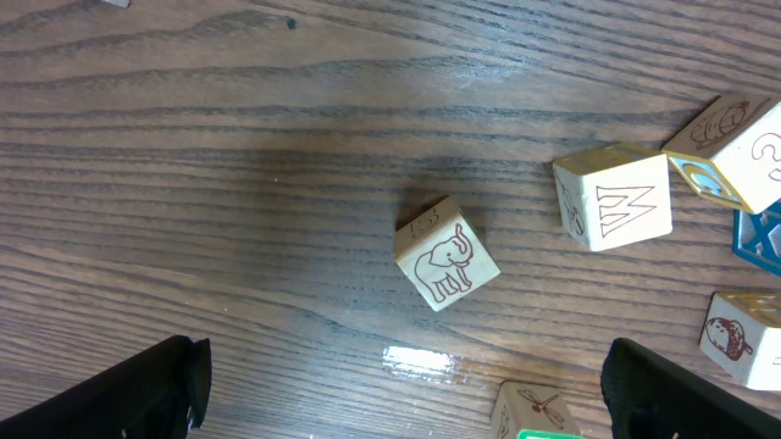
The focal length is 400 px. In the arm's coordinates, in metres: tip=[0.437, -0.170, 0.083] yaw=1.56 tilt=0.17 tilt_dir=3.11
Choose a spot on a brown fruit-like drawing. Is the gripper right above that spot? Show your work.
Brown fruit-like drawing: at (725, 331)
Where the gripper would land: (389, 250)
Offset right in the image ≈ 0.152 m
Offset up in the image ≈ -0.037 m
Image right, in the arm's axes = (cos(yaw), sin(yaw)) = (cos(1.56), sin(1.56)) = (0.011, 1.000)
Image up, in the arm's axes = (-sin(yaw), cos(yaw)) = (-1.000, 0.011)
Move = offset right × image right + offset up × image up = 0.152 × (0.011, 1.000) + (-0.037) × (-1.000, 0.011) = (0.039, 0.152) m
New position = tip + move = (0.437, -0.170) + (0.039, 0.152) = (0.476, -0.018) m
Length of the move = √(0.039² + 0.152²) = 0.157 m
Lined up (within 0.02 m)? 0.157 ≥ 0.02, so no
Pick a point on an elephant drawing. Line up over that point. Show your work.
Elephant drawing: at (441, 264)
Where the gripper would land: (389, 250)
Offset right in the image ≈ 0.019 m
Offset up in the image ≈ 0.001 m
Image right, in the arm's axes = (cos(yaw), sin(yaw)) = (cos(1.56), sin(1.56)) = (0.011, 1.000)
Image up, in the arm's axes = (-sin(yaw), cos(yaw)) = (-1.000, 0.011)
Move = offset right × image right + offset up × image up = 0.019 × (0.011, 1.000) + 0.001 × (-1.000, 0.011) = (-0.001, 0.019) m
New position = tip + move = (0.437, -0.170) + (-0.001, 0.019) = (0.436, -0.151) m
Length of the move = √((-0.001)² + 0.019²) = 0.019 m
Lined up already (within 0.02 m)? 0.019 < 0.02, so yes
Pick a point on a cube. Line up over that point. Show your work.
Cube: at (611, 177)
Where the gripper would land: (389, 250)
Offset right in the image ≈ 0.079 m
Offset up in the image ≈ 0.035 m
Image right, in the arm's axes = (cos(yaw), sin(yaw)) = (cos(1.56), sin(1.56)) = (0.011, 1.000)
Image up, in the arm's axes = (-sin(yaw), cos(yaw)) = (-1.000, 0.011)
Move = offset right × image right + offset up × image up = 0.079 × (0.011, 1.000) + 0.035 × (-1.000, 0.011) = (-0.034, 0.079) m
New position = tip + move = (0.437, -0.170) + (-0.034, 0.079) = (0.403, -0.091) m
Length of the move = √((-0.034)² + 0.079²) = 0.086 m
Lined up already (within 0.02 m)? 0.086 ≥ 0.02, so no
